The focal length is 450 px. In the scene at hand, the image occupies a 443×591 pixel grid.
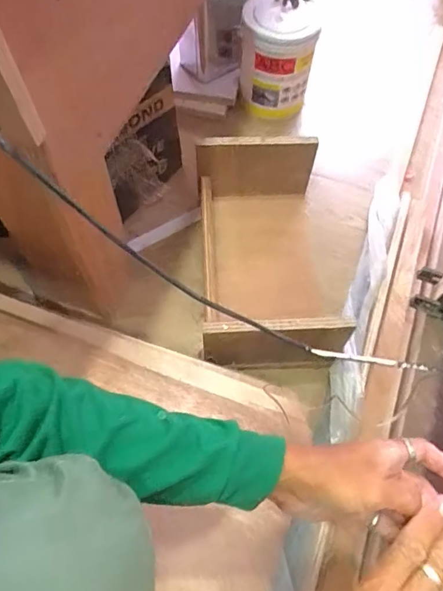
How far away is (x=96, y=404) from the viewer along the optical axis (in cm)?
33.7

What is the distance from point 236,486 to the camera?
34.8 cm

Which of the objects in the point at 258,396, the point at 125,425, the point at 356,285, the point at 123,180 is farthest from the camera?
the point at 123,180

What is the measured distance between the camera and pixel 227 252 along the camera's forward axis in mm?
990

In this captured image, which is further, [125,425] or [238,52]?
[238,52]

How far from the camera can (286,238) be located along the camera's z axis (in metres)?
0.99

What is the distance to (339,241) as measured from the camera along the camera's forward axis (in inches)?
38.16

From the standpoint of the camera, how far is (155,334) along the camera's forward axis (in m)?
0.90

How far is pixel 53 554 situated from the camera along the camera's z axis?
19.4 centimetres

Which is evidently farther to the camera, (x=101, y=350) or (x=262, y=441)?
(x=101, y=350)

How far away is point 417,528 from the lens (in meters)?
0.34

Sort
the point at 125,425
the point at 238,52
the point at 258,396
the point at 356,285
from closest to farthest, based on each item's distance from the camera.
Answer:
1. the point at 125,425
2. the point at 258,396
3. the point at 356,285
4. the point at 238,52

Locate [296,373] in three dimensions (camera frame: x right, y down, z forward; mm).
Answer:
(136, 141, 830)

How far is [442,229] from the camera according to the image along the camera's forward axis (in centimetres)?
92.0

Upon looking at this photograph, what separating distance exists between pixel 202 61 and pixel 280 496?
109.9cm

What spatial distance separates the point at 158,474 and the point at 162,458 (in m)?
0.01

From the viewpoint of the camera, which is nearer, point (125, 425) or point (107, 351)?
point (125, 425)

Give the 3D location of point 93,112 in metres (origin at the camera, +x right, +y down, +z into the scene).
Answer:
(-0.144, -0.206, 0.507)

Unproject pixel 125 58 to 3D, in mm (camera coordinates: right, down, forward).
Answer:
(-110, -270, 514)

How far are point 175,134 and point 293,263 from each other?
37.3cm

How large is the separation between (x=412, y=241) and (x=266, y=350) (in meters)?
0.40

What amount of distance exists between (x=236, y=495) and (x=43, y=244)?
19.10 inches

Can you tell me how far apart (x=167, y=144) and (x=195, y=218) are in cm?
16.9
